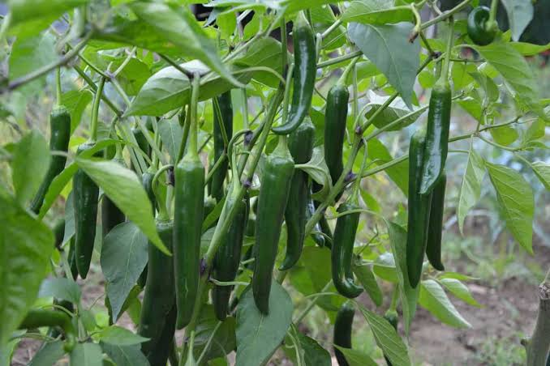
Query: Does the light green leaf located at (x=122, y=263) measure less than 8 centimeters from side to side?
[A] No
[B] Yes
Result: [B] Yes
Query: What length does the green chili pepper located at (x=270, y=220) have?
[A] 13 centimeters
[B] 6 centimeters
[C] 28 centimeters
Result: [A] 13 centimeters
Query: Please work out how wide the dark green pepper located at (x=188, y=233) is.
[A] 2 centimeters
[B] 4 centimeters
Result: [A] 2 centimeters
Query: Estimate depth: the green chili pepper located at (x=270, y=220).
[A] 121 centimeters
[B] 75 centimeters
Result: [B] 75 centimeters
